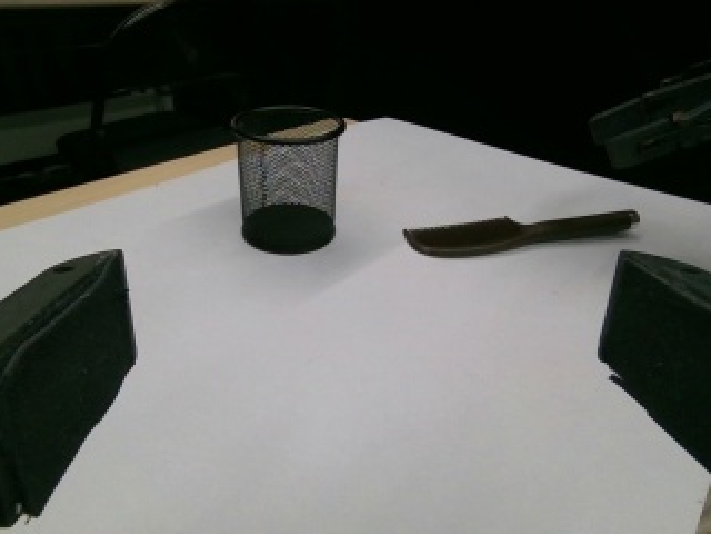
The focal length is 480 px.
<question>Not the length, the width: how wide is the cup near (274, 216)? Reply in plain English.</question>
<answer>Looks like 2.9 in.</answer>
<question>Report the depth value at the comb near (478, 239). Reply in plain English.</question>
<answer>I'd estimate 16.6 in.</answer>
<question>Estimate how far from the lens the cup near (274, 216) is. Reply in plain English.</question>
<answer>Close to 15.2 in.</answer>
<question>Please tell me how long the cup near (274, 216) is. Reply in plain English.</question>
<answer>About 5.0 in, I think.</answer>
